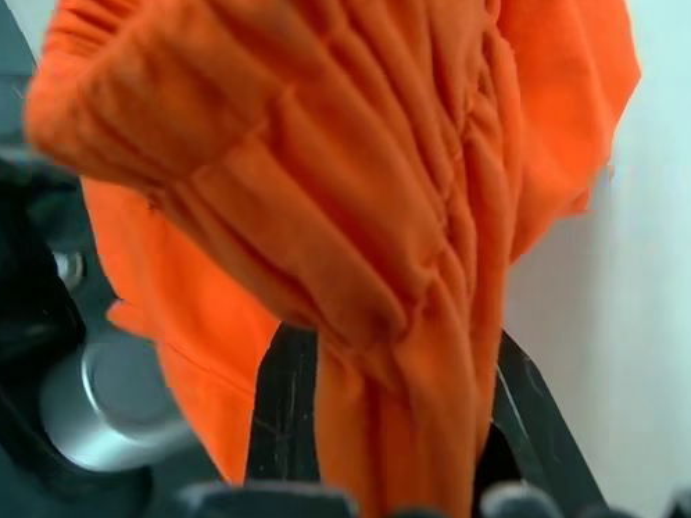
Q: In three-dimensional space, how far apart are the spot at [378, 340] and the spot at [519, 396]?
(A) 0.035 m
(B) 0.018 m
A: (B) 0.018 m
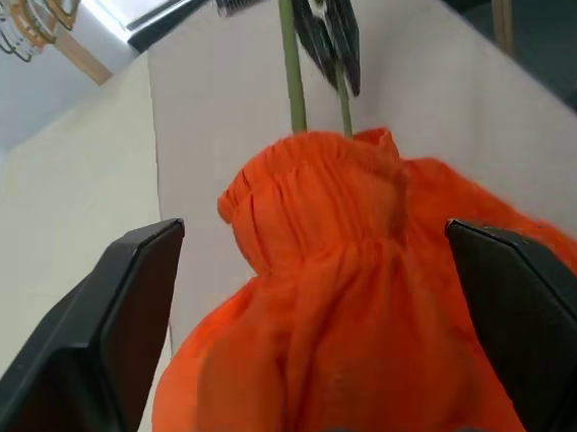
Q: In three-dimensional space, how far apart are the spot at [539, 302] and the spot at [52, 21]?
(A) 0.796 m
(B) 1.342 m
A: (A) 0.796 m
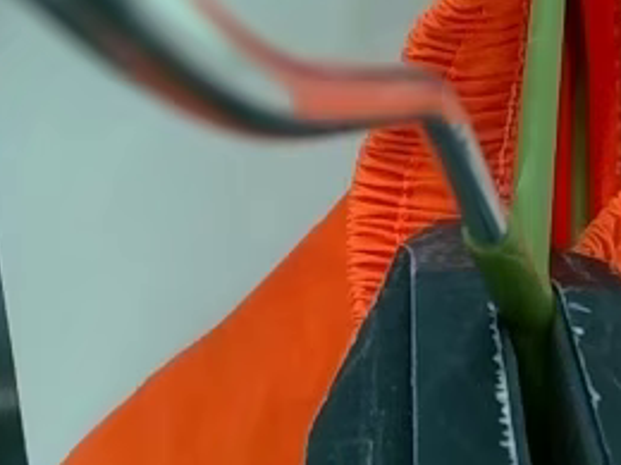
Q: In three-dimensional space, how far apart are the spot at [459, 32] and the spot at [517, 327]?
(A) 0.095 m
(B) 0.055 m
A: (B) 0.055 m
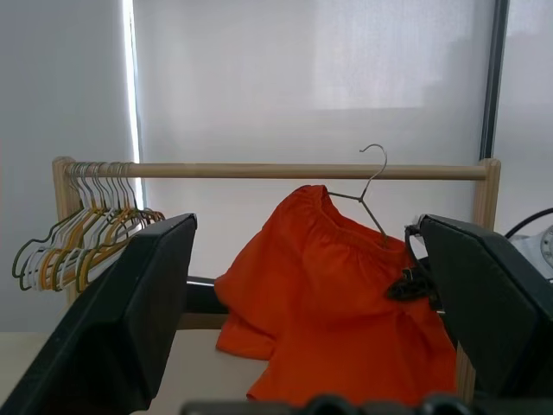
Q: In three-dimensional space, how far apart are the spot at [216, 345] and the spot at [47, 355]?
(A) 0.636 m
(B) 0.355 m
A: (A) 0.636 m
